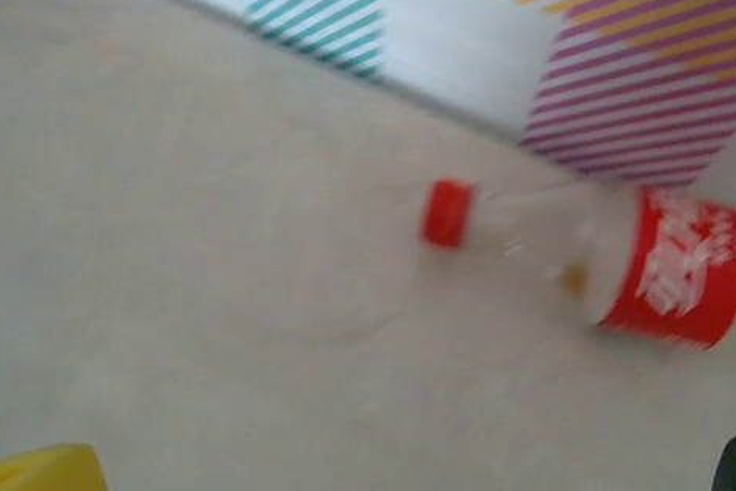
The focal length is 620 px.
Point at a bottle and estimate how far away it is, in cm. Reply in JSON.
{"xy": [661, 264], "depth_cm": 23.2}
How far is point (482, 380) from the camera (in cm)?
26.7
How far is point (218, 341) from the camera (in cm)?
26.9
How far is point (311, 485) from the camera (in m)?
0.243
